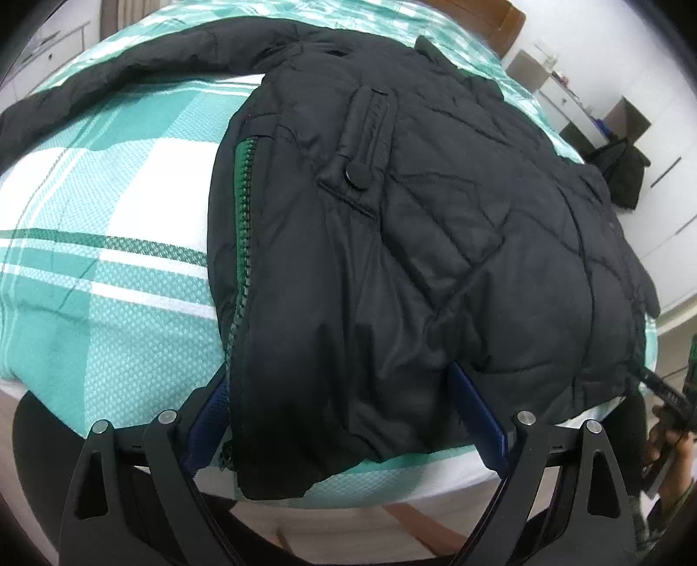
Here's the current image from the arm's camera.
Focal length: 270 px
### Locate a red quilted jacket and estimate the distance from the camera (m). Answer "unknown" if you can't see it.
unknown

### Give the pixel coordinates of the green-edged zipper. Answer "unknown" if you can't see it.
x=242, y=209

